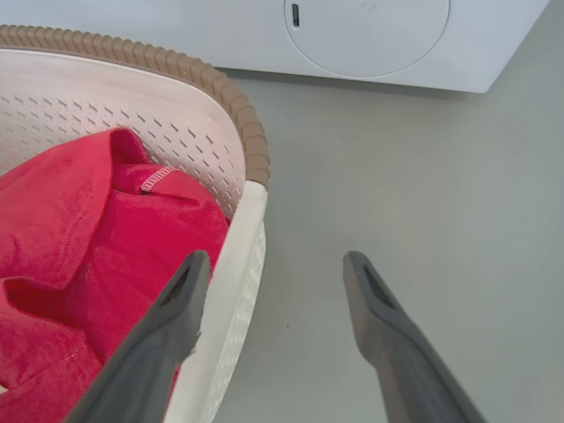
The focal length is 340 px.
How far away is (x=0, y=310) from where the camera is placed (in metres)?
0.173

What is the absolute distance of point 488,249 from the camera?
0.295m

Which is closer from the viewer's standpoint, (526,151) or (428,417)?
(428,417)

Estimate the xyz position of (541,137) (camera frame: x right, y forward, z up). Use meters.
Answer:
(0.252, 0.329, 0.072)

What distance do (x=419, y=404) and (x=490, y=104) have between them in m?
0.364

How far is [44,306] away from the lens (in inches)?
7.61

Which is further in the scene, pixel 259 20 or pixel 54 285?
pixel 259 20

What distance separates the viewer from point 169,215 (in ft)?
0.670

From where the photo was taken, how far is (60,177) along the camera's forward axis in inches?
8.35

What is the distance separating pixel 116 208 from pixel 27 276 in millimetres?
65

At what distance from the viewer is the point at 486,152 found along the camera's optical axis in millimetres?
327

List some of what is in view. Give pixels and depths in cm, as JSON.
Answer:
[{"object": "white washing machine", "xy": [161, 1], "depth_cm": 28.6}]

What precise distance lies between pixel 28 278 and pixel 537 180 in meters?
0.415

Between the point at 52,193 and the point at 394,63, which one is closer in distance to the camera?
the point at 52,193

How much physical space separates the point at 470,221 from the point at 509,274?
5.4cm

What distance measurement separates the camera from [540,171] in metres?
0.318

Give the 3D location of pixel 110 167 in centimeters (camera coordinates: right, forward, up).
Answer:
(-10.8, 20.8, 2.8)

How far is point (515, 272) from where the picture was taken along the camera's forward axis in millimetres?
286
